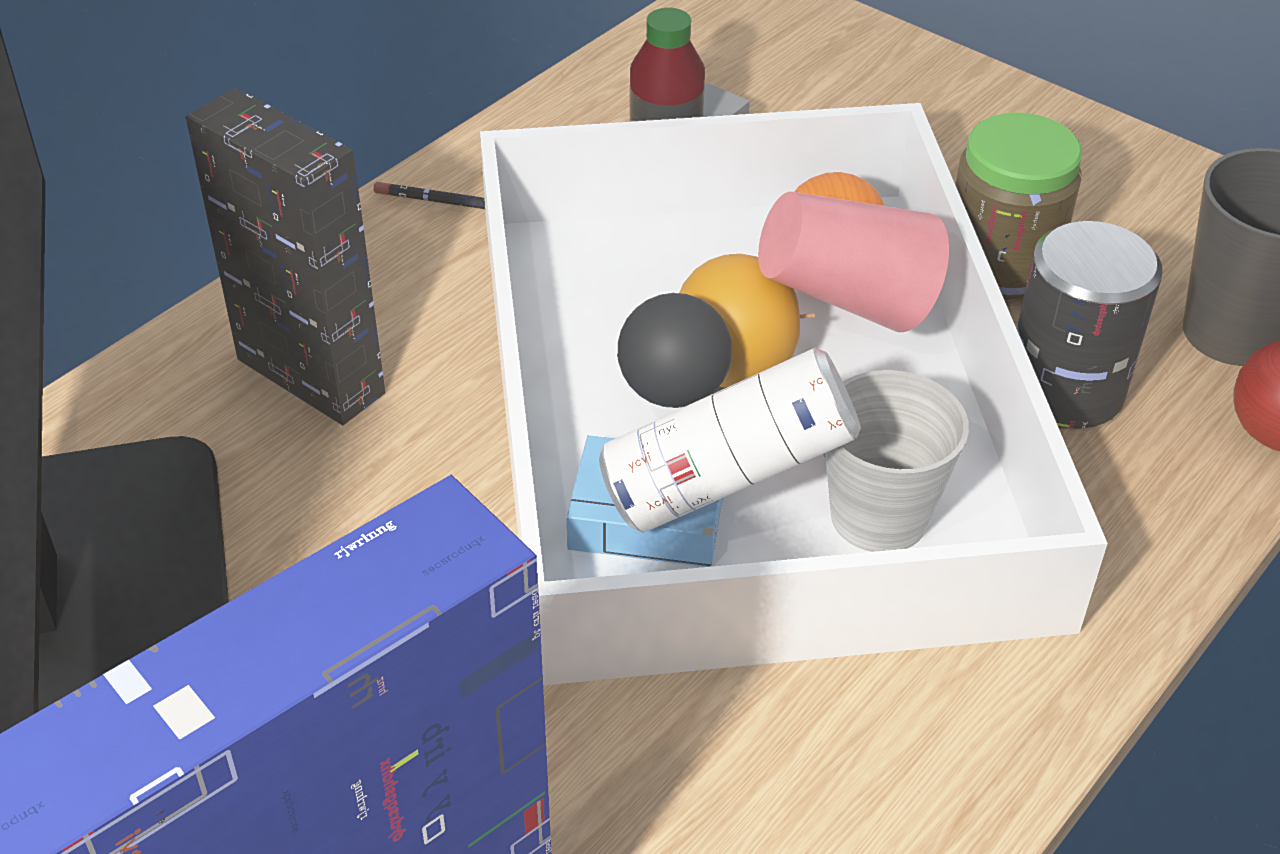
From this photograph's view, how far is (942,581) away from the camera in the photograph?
882 millimetres

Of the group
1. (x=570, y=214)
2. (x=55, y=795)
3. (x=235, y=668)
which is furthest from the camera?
(x=570, y=214)

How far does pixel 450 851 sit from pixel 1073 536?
0.39 metres

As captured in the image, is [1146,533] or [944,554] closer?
[944,554]

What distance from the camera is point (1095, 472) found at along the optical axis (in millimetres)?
1016

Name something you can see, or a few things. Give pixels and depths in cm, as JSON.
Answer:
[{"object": "box", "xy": [290, 252], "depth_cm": 95.7}]

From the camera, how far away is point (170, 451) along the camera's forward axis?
100.6 centimetres

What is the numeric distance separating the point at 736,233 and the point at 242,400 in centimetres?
35.4

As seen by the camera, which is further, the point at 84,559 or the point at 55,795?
the point at 84,559

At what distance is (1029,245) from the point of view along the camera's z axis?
3.563ft

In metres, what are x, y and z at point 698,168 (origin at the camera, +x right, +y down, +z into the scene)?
(0.040, -0.177, 1.161)

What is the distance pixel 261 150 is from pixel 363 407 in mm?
188

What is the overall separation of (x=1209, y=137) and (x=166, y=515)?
226.2 cm

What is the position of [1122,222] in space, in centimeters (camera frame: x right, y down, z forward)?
(33.8, -14.3, 118.7)

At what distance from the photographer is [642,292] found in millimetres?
1124

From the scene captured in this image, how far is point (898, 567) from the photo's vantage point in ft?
2.85

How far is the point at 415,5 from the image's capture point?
3066 mm

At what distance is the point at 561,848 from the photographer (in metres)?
0.83
